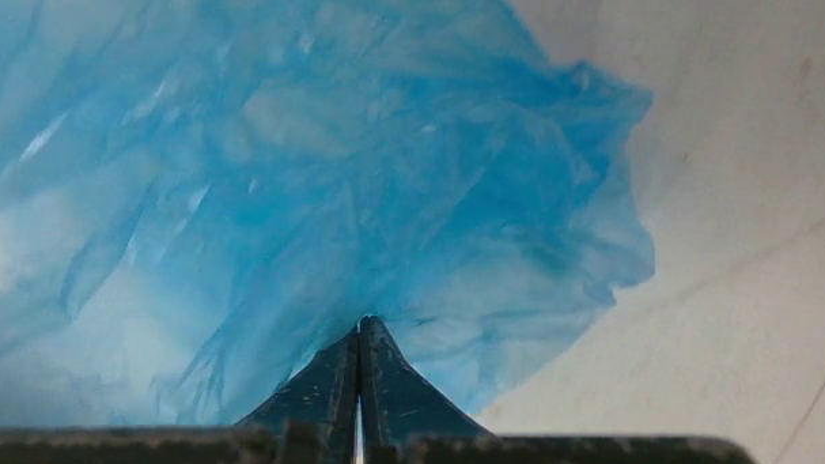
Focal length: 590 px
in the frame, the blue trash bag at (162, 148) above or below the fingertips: above
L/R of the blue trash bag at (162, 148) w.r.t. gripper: left
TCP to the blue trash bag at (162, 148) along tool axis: 10 centimeters
